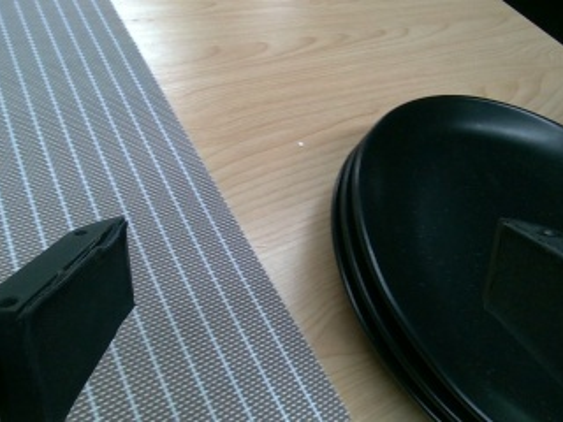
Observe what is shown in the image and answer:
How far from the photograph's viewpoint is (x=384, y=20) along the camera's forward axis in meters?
0.387

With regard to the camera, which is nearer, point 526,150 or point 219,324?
point 219,324

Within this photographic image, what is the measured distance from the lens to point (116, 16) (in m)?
0.283

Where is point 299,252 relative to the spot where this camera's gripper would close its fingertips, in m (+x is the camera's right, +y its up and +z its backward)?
(0.002, -0.015, -0.092)

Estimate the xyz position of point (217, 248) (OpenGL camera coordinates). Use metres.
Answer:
(-0.033, -0.019, -0.194)

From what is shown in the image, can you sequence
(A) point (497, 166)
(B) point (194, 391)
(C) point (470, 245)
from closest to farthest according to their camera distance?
1. (B) point (194, 391)
2. (C) point (470, 245)
3. (A) point (497, 166)

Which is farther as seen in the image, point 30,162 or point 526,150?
point 526,150

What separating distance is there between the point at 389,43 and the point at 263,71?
149 millimetres

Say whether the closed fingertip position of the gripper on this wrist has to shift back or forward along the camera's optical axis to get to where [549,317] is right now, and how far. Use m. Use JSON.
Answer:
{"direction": "back", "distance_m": 0.037}

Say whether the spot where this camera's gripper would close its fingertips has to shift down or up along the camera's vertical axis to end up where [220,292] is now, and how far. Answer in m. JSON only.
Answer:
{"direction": "down", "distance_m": 0.031}

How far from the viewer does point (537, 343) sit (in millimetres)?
79

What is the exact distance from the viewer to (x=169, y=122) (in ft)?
0.770

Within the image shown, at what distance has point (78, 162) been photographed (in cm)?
20.1

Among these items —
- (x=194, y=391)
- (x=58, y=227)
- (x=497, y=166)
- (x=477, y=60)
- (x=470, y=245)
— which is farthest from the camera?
(x=477, y=60)

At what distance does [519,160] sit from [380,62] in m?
0.151

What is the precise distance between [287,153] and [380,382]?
0.141 metres

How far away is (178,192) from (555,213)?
225 mm

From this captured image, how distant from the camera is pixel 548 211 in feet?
0.768

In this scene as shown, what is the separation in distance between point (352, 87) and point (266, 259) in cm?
17.7

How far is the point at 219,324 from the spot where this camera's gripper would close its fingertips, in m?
0.081

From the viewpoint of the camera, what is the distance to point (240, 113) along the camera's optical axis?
10.08 inches

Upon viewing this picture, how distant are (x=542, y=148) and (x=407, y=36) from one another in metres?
0.191

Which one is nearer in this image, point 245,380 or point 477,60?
point 245,380

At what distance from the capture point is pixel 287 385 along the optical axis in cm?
16.4

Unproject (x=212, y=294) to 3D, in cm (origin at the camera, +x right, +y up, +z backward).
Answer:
(-3.3, -3.9, -17.9)

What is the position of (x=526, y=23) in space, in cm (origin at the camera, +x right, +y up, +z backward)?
(30.5, 23.3, -47.7)

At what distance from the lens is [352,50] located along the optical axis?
33.8 centimetres
